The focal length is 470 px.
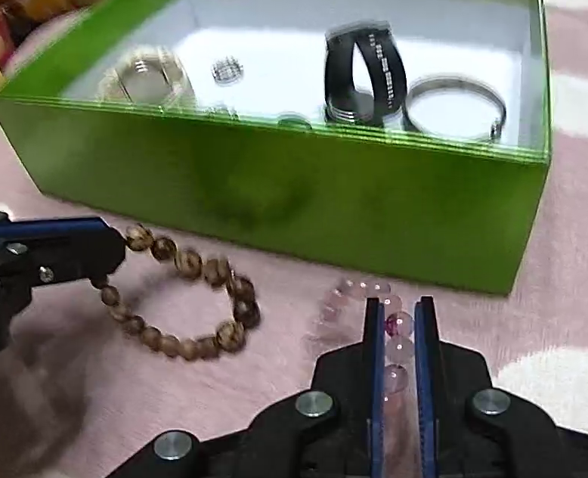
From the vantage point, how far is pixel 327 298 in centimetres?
18.3

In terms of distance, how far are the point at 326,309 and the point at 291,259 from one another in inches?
1.24

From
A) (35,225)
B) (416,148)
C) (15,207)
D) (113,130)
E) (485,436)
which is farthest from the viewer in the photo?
(15,207)

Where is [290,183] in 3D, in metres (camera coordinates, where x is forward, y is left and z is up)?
(0.161, 0.001, 0.019)

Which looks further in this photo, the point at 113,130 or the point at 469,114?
the point at 469,114

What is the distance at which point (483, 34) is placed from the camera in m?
0.28

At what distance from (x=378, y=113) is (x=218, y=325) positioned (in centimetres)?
12.4

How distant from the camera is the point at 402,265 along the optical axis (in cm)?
17.5

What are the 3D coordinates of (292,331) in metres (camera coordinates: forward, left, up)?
(0.180, 0.001, -0.036)

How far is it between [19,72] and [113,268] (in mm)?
148

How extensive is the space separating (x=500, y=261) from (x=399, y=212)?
0.04m

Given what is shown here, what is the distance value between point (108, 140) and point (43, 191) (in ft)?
0.35

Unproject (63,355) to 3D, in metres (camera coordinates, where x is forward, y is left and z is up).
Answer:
(0.190, 0.107, -0.054)

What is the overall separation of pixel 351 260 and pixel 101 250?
0.10 m

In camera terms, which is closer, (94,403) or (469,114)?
(94,403)

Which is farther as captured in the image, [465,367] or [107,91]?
[107,91]

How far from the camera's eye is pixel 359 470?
0.07 metres

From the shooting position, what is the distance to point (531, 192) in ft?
0.41

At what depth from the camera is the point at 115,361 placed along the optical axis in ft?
0.60

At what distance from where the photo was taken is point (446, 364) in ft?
0.29

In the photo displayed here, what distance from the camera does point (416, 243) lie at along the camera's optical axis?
0.16m

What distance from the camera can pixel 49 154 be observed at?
221 millimetres

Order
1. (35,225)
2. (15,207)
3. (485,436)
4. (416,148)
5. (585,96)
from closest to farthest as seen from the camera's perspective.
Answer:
1. (485,436)
2. (416,148)
3. (35,225)
4. (585,96)
5. (15,207)
